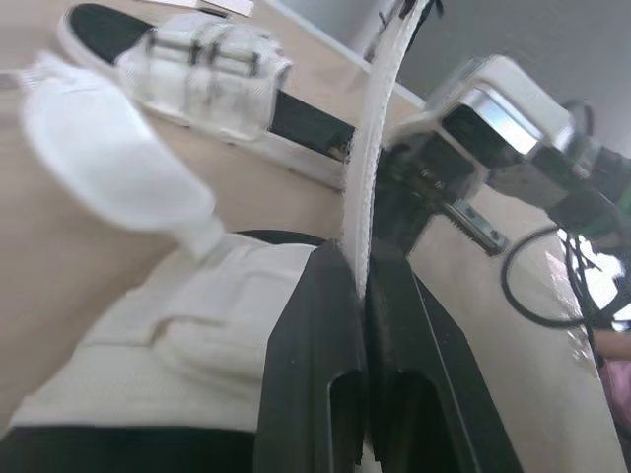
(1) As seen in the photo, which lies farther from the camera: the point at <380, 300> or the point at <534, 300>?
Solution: the point at <534, 300>
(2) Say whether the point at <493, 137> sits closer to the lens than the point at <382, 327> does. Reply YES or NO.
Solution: NO
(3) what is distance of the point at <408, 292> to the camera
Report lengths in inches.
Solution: 2.7 in
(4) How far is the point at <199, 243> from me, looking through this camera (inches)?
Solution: 6.4 in
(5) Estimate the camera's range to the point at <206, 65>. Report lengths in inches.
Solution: 10.2 in
